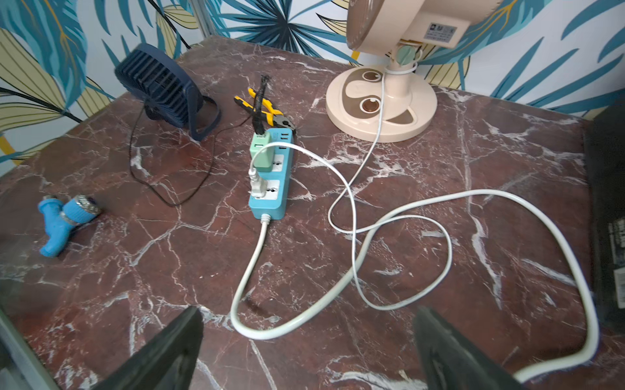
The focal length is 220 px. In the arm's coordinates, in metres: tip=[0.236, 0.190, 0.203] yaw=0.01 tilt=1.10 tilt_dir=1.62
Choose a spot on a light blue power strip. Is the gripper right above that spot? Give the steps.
Light blue power strip: pixel (270, 205)
Where the gripper would land: (318, 348)
Offset right in the image ≈ -0.065 m
Offset up in the image ≈ 0.159 m
Image right, in the arm's axes = (cos(yaw), sin(yaw)) = (cos(0.01), sin(0.01)) = (1.000, 0.010)
Image up, in the arm's axes = (-sin(yaw), cos(yaw)) = (-0.010, 1.000)
Move = offset right · image right + offset up · image up = -0.065 · (1.000, 0.010) + 0.159 · (-0.010, 1.000) = (-0.067, 0.158) m
Goal = tip + move = (0.236, 0.190) + (-0.067, 0.158) = (0.169, 0.348) m
Length of the move = √((-0.067)² + 0.158²) = 0.172 m
Lined up (within 0.02 m)? 0.172 ≥ 0.02, so no
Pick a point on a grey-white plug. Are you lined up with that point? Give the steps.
Grey-white plug: pixel (259, 183)
Where the gripper would land: (318, 348)
Offset right in the image ≈ -0.080 m
Offset up in the image ≈ 0.180 m
Image right, in the arm's axes = (cos(yaw), sin(yaw)) = (cos(0.01), sin(0.01)) = (1.000, 0.010)
Image up, in the arm's axes = (-sin(yaw), cos(yaw)) = (-0.010, 1.000)
Move = offset right · image right + offset up · image up = -0.080 · (1.000, 0.010) + 0.180 · (-0.010, 1.000) = (-0.082, 0.179) m
Goal = tip + move = (0.236, 0.190) + (-0.082, 0.179) = (0.154, 0.369) m
Length of the move = √((-0.082)² + 0.179²) = 0.197 m
Lined up (within 0.02 m)? 0.197 ≥ 0.02, so no
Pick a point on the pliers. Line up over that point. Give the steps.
Pliers: pixel (274, 117)
Where the gripper would land: (318, 348)
Offset right in the image ≈ -0.081 m
Offset up in the image ≈ 0.362 m
Image right, in the arm's axes = (cos(yaw), sin(yaw)) = (cos(0.01), sin(0.01)) = (1.000, 0.010)
Image up, in the arm's axes = (-sin(yaw), cos(yaw)) = (-0.010, 1.000)
Move = offset right · image right + offset up · image up = -0.081 · (1.000, 0.010) + 0.362 · (-0.010, 1.000) = (-0.085, 0.361) m
Goal = tip + move = (0.236, 0.190) + (-0.085, 0.361) = (0.151, 0.551) m
Length of the move = √((-0.085)² + 0.361²) = 0.371 m
Already lined up (within 0.02 m)? 0.371 ≥ 0.02, so no
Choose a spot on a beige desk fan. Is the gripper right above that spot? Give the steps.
Beige desk fan: pixel (394, 26)
Where the gripper would land: (318, 348)
Offset right in the image ≈ 0.100 m
Offset up in the image ≈ 0.288 m
Image right, in the arm's axes = (cos(yaw), sin(yaw)) = (cos(0.01), sin(0.01)) = (1.000, 0.010)
Image up, in the arm's axes = (-sin(yaw), cos(yaw)) = (-0.010, 1.000)
Move = offset right · image right + offset up · image up = 0.100 · (1.000, 0.010) + 0.288 · (-0.010, 1.000) = (0.097, 0.289) m
Goal = tip + move = (0.236, 0.190) + (0.097, 0.289) = (0.333, 0.479) m
Length of the move = √(0.097² + 0.289²) = 0.305 m
Lined up (within 0.02 m)? 0.305 ≥ 0.02, so no
